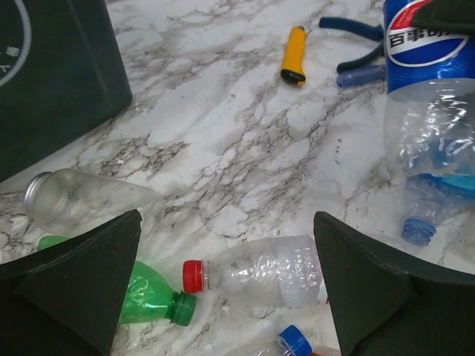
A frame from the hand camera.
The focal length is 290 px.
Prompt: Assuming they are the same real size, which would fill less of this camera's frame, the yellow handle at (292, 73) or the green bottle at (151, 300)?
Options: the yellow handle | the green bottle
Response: the yellow handle

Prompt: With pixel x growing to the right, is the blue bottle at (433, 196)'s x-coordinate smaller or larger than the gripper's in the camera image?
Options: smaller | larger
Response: larger

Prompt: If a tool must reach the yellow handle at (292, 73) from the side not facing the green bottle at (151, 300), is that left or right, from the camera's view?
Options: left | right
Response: right

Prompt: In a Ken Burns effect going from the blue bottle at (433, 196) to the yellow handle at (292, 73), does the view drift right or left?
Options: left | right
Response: left

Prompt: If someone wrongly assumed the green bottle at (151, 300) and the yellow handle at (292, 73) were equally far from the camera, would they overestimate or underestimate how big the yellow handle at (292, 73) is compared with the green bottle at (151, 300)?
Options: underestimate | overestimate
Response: underestimate

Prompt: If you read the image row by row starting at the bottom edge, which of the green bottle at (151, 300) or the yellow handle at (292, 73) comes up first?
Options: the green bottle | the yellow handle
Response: the green bottle

